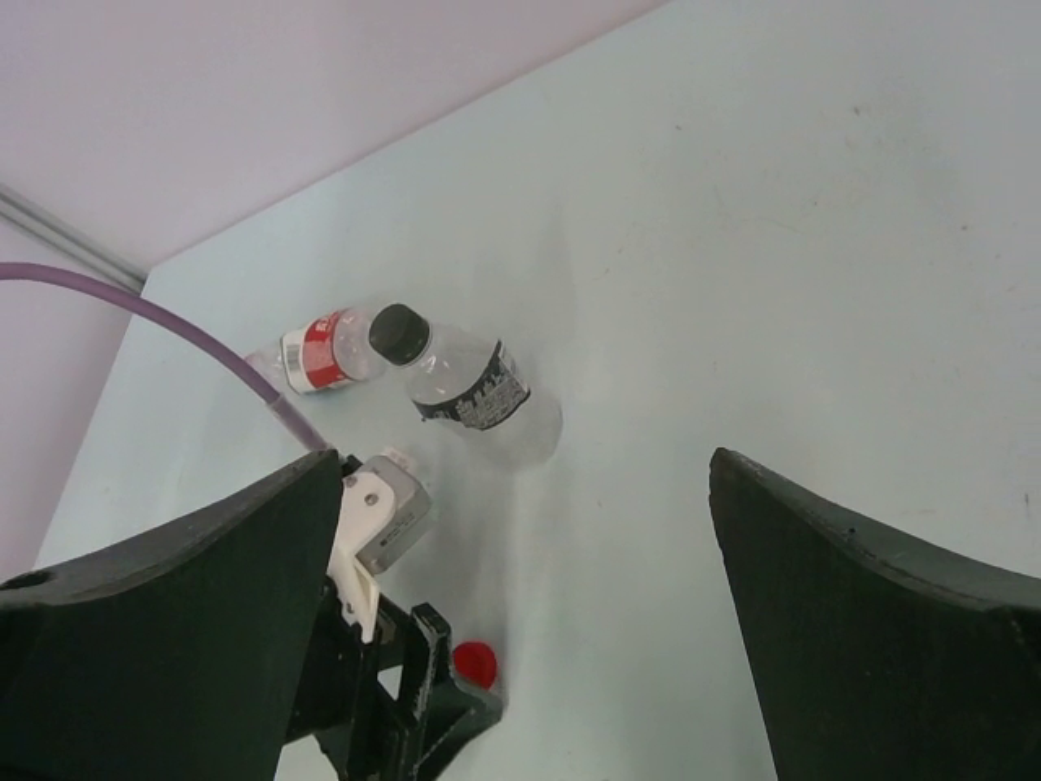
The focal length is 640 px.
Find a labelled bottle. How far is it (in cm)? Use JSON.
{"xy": [464, 383], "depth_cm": 35.7}
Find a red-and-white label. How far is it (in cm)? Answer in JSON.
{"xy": [313, 370], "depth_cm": 55.9}
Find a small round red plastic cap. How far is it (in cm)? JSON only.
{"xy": [475, 659], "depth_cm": 39.3}
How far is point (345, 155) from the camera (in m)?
0.780
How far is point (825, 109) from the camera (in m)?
0.452
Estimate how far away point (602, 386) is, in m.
0.445
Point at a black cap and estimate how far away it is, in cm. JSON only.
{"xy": [399, 332], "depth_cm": 33.5}
